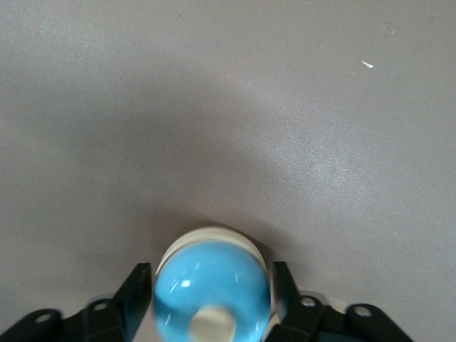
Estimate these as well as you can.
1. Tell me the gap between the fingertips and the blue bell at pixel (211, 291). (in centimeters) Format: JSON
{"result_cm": 4.3}
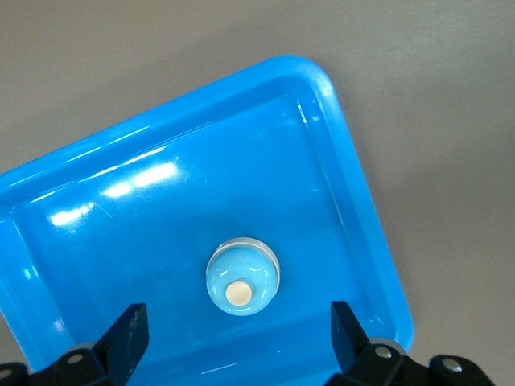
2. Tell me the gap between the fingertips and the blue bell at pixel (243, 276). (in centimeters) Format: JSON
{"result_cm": 7.8}
